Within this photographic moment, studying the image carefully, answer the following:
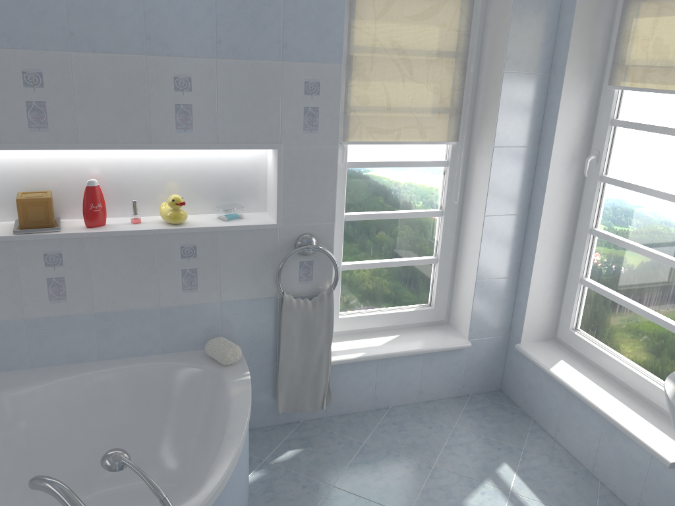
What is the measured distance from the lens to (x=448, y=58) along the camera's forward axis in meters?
2.69

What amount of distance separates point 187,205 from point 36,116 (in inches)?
26.8

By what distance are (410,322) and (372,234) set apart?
1.83 feet

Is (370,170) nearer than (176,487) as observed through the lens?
No

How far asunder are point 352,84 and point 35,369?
1.77 meters

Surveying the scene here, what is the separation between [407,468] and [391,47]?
1.85 meters

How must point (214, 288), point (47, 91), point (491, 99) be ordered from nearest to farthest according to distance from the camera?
1. point (47, 91)
2. point (214, 288)
3. point (491, 99)

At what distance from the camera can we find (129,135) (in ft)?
7.19

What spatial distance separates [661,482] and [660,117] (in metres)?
1.44

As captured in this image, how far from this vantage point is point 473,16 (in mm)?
2679

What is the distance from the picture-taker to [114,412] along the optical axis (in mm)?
2371

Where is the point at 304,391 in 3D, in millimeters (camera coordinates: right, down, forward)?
(-152, 642, 2718)

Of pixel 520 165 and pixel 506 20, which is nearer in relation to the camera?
pixel 506 20

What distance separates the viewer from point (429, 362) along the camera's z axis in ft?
9.82

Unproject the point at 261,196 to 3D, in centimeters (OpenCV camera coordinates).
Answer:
(-34, -26, 263)

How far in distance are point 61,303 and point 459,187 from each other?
186cm

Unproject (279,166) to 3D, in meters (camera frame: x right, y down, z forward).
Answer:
(-0.24, -0.36, 2.41)

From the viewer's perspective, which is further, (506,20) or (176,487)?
(506,20)

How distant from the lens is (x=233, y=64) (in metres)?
2.23

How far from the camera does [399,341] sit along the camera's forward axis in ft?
9.77

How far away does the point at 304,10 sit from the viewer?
2.25 m

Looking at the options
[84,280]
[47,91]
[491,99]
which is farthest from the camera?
[491,99]

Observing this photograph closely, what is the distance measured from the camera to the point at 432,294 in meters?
3.12
